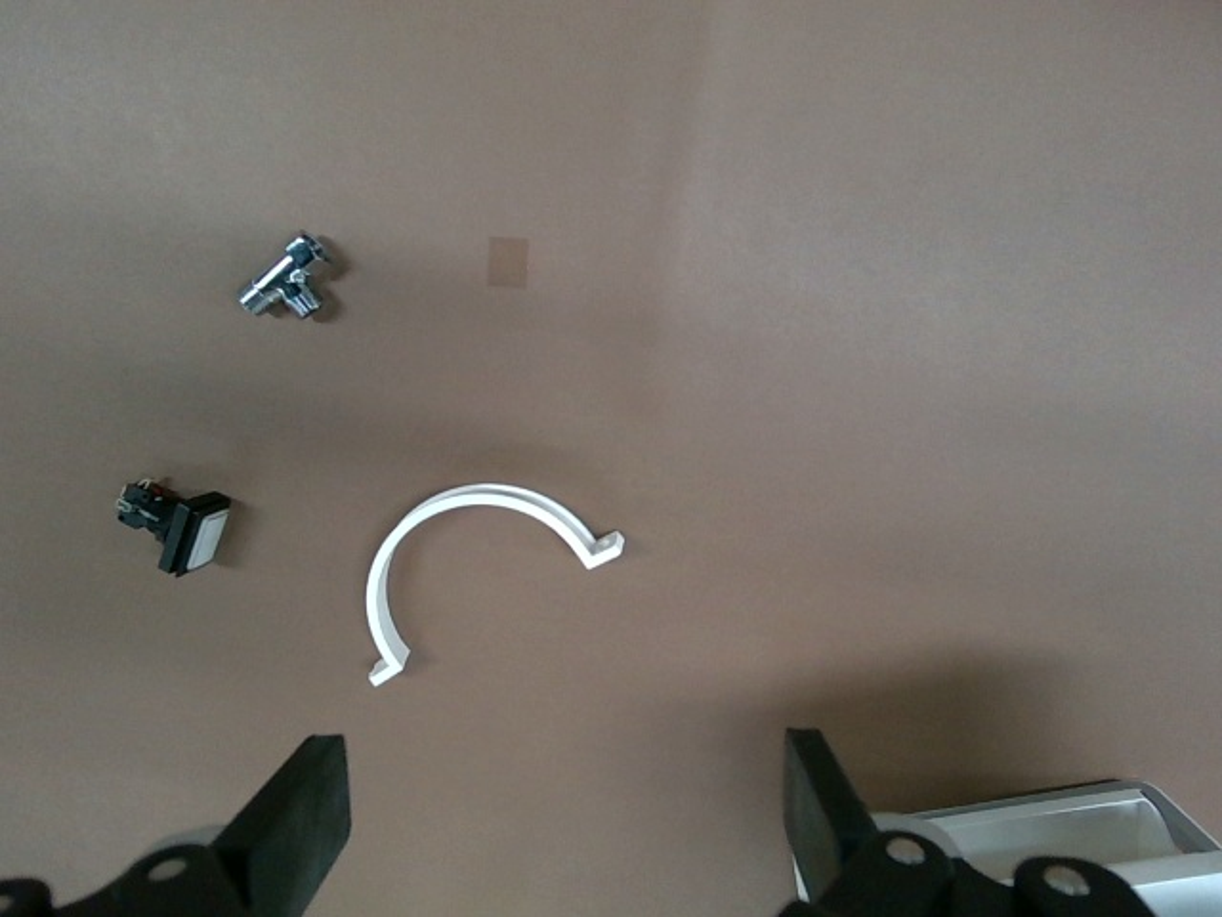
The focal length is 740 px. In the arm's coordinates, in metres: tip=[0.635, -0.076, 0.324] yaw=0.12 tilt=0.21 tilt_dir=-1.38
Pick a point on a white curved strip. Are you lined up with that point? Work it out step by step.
White curved strip: pixel (592, 549)
Spot straight below the gripper: (592, 413)
Gap right in the image ≈ -0.002 m
Gap up in the image ≈ -0.088 m
Image right, in the arm's axes = (cos(yaw), sin(yaw)) = (cos(0.12), sin(0.12)) = (0.993, 0.120)
Image up, in the arm's axes = (-sin(yaw), cos(yaw)) = (-0.120, 0.993)
Move = gap right * image right + gap up * image up = -0.002 * (0.993, 0.120) + (-0.088) * (-0.120, 0.993) = (0.009, -0.088) m
Target = tip + move = (0.635, -0.076) + (0.009, -0.088) = (0.644, -0.164) m
Length of the move = sqrt(0.009^2 + (-0.088)^2) = 0.088 m
Lined up (within 0.02 m)? 0.088 >= 0.02, so no
